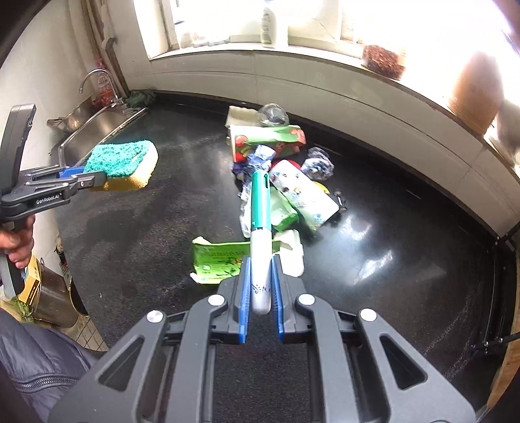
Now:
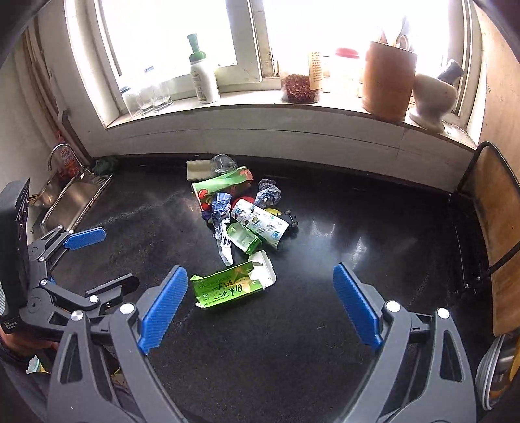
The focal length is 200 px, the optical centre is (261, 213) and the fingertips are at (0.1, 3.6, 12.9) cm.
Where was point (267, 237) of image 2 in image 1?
[306, 216]
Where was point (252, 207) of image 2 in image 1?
[296, 174]
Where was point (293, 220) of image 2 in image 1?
[342, 205]
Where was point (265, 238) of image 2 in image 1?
[303, 216]
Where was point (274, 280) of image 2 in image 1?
[300, 273]
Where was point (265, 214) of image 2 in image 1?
[311, 187]
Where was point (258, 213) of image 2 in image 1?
[302, 183]
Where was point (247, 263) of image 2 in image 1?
[274, 241]
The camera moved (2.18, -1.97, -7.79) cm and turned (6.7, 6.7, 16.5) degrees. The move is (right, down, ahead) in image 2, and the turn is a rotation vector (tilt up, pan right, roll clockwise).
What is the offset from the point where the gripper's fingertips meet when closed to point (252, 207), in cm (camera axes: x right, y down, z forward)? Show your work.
Same point in image 1: (296, 174)
Lens distortion: too large to triangulate
Depth ≈ 36.3 cm
Right of the camera = (x - centre x) * depth / focal length = (252 - 261) * 36.3 / 200 = -1.6 cm
Down from the camera = (y - centre y) * depth / focal length = (207 - 213) * 36.3 / 200 = -1.1 cm
Offset = (right, down, depth) - fingertips = (-1.6, -1.1, 36.3) - (0.1, 3.6, 12.9) = (-1.7, -4.7, 23.4) cm
Between the fingers? no
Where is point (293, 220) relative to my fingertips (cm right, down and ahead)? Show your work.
Same point in image 1: (342, 205)
Lens distortion: too large to triangulate
Depth ≈ 37.2 cm
Right of the camera = (x - centre x) * depth / focal length = (293 - 261) * 37.2 / 200 = 6.0 cm
Down from the camera = (y - centre y) * depth / focal length = (220 - 213) * 37.2 / 200 = 1.3 cm
Offset = (right, down, depth) - fingertips = (6.0, 1.3, 37.2) - (0.1, 3.6, 12.9) = (5.9, -2.3, 24.3) cm
Between the fingers? no
